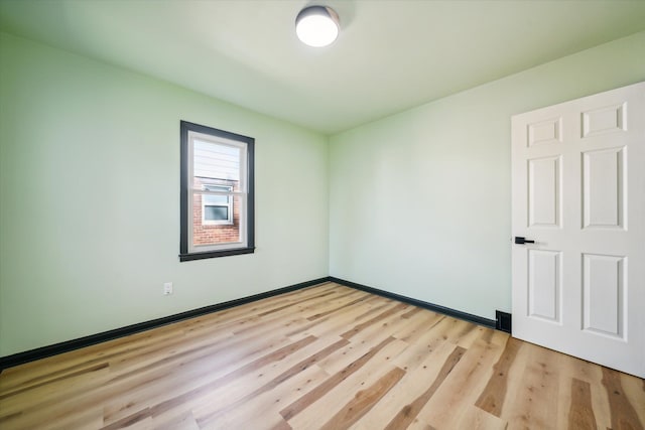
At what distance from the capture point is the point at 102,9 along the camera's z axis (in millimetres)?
1665

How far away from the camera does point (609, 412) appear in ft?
4.75

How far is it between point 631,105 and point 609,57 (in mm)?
524

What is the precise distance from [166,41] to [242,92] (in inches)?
35.1

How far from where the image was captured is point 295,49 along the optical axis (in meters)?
2.06

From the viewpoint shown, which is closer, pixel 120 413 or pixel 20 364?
pixel 120 413

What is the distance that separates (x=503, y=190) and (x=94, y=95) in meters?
4.17

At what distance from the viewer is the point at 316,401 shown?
60.9 inches

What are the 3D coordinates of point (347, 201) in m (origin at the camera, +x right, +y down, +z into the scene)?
(0.43, -0.23, 4.05)

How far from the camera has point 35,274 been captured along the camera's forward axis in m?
1.97

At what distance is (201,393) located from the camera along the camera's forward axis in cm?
162

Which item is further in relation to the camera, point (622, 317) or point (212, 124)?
point (212, 124)

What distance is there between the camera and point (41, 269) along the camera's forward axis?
6.56 ft

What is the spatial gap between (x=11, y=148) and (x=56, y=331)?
158 centimetres

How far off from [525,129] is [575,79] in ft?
1.76

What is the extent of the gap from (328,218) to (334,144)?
135 cm

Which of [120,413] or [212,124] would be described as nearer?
[120,413]

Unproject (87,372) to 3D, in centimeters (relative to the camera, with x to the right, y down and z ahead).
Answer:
(-184, 123, 183)

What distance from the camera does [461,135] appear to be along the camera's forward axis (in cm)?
276

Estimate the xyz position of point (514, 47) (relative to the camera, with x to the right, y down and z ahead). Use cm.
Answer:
(166, -145, 203)

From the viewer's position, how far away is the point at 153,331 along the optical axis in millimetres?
2443

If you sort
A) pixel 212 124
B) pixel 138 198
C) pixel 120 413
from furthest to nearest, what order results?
1. pixel 212 124
2. pixel 138 198
3. pixel 120 413

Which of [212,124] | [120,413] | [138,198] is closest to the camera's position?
[120,413]
